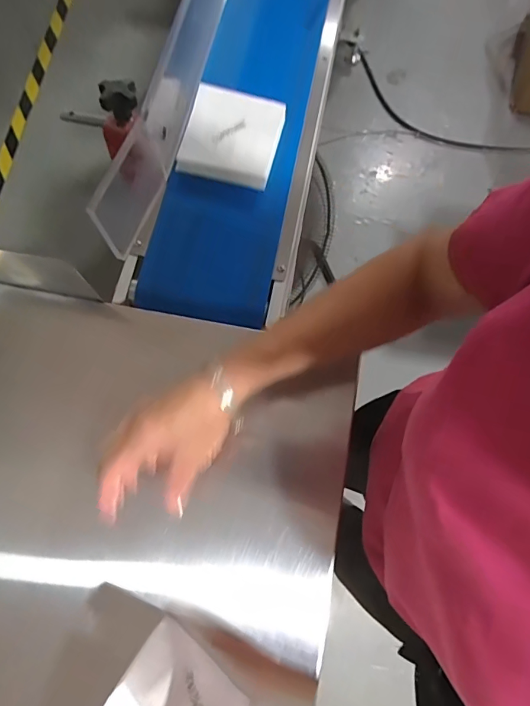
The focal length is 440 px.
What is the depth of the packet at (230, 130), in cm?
55.1
